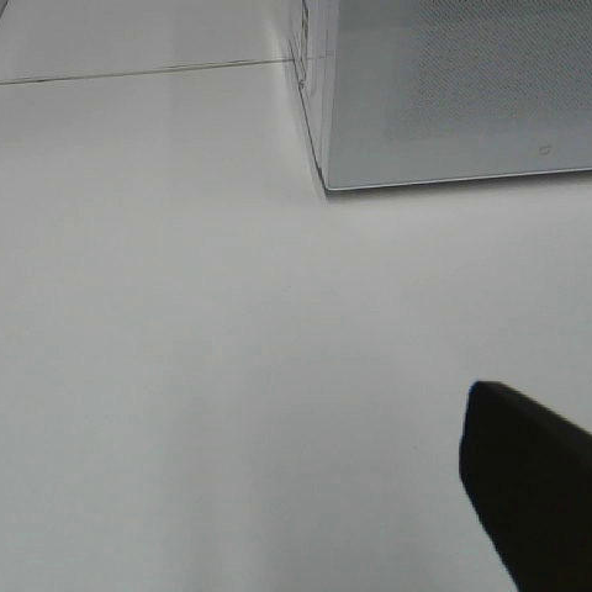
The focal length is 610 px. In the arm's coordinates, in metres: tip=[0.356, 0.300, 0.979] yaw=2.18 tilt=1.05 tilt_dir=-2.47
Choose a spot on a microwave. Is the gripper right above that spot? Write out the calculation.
Microwave: at (423, 91)
Where the gripper would land: below the image
Error right in the image ≈ 0.135 m
Error up in the image ≈ 0.329 m
Image right, in the arm's axes = (cos(yaw), sin(yaw)) = (cos(2.18), sin(2.18)) = (-0.572, 0.820)
Image up, in the arm's axes = (-sin(yaw), cos(yaw)) = (-0.820, -0.572)
Move = error right · image right + error up · image up = 0.135 · (-0.572, 0.820) + 0.329 · (-0.820, -0.572) = (-0.347, -0.077) m
Target = tip + move = (0.356, 0.300) + (-0.347, -0.077) = (0.009, 0.223) m
Distance to move = √((-0.347)² + (-0.077)²) = 0.355 m
Lined up (within 0.02 m)? 0.355 ≥ 0.02, so no
